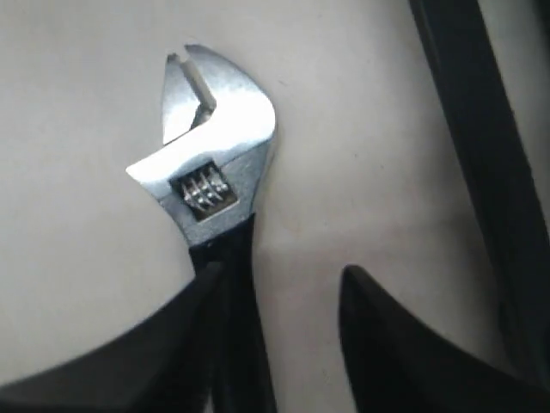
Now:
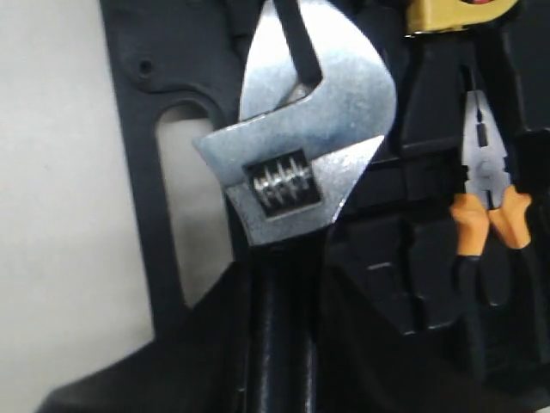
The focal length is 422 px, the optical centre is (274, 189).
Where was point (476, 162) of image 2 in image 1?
out of view
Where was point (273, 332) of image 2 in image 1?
moved
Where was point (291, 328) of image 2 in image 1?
moved
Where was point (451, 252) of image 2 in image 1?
out of view
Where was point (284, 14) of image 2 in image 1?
moved
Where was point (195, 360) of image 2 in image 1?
on the gripper
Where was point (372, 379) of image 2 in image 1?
on the gripper
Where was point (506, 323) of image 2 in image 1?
out of view
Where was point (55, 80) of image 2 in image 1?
out of view
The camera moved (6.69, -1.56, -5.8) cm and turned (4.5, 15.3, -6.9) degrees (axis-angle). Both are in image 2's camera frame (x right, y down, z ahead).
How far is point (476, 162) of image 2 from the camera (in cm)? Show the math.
In image 1: out of view, so can't triangulate
Depth by eye ≈ 22.6 cm
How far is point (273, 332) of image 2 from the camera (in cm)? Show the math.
In image 1: it moved, so can't triangulate
Depth by eye ≈ 10.8 cm
